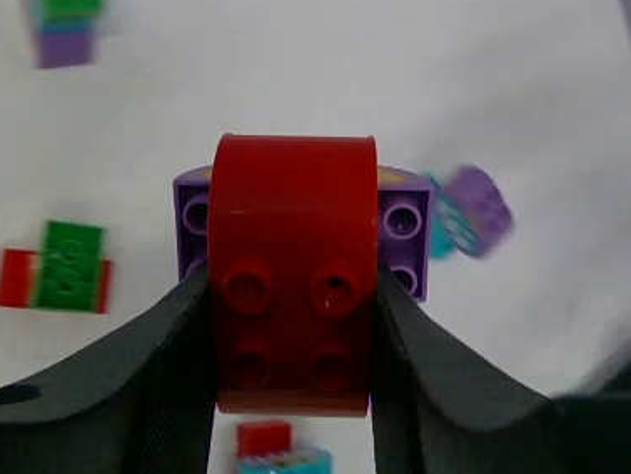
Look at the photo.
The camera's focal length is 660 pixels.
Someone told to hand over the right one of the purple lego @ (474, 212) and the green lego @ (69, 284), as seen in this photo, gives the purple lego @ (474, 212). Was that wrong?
No.

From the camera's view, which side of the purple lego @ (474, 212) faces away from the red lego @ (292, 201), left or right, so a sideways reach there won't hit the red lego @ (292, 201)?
Right.

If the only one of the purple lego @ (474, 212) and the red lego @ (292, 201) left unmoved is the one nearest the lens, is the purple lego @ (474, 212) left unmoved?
No.

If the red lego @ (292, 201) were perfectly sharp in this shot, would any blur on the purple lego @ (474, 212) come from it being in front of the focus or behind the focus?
Behind the focus.

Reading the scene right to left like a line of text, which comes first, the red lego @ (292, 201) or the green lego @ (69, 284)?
The red lego.

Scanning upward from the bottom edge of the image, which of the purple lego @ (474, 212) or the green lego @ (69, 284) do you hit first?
The green lego.

